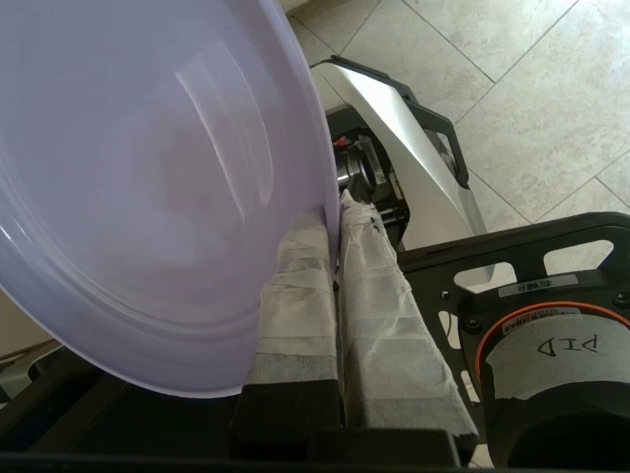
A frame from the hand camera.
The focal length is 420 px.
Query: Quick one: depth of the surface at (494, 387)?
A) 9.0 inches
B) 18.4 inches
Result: A)
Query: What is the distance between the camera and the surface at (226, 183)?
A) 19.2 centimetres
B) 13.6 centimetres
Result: A)
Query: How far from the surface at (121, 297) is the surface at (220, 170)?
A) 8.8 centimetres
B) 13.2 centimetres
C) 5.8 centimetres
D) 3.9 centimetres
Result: A)
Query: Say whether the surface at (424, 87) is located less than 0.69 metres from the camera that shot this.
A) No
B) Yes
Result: A)
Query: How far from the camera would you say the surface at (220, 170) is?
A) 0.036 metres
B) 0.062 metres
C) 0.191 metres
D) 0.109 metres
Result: C)
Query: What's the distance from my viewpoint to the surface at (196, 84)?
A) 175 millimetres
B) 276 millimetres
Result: A)
